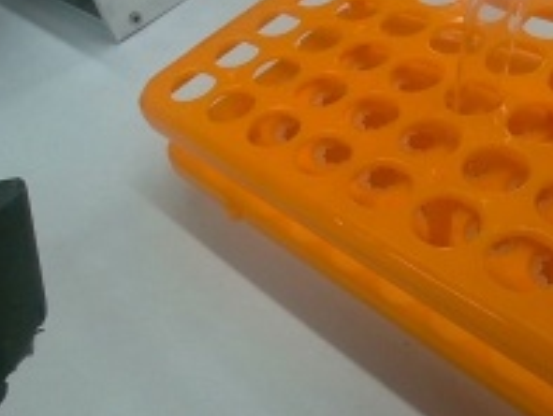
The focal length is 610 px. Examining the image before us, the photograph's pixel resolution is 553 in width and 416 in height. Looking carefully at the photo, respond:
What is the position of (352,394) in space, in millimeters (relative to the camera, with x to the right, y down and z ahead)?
(23, 56, 184)

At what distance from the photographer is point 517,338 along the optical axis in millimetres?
136

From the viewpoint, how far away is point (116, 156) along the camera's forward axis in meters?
0.287

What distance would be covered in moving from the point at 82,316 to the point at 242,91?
0.101 metres

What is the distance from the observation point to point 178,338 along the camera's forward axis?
211 mm

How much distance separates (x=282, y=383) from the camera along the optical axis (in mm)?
191

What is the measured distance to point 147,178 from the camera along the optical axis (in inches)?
10.66

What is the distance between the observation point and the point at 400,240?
156mm

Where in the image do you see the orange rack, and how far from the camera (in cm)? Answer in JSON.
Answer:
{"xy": [548, 186], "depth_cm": 15.8}

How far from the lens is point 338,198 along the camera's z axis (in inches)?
6.72

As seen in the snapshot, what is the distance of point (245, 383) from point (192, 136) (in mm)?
83

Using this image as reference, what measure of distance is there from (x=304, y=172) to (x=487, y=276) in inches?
2.46

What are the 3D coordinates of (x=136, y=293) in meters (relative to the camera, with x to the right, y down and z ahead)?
(-0.052, 0.032, 0.229)

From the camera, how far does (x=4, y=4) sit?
0.424 metres

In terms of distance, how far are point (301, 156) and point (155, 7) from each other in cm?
21.3

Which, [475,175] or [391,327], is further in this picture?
[391,327]

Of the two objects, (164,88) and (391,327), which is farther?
(164,88)

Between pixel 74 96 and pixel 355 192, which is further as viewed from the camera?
pixel 74 96
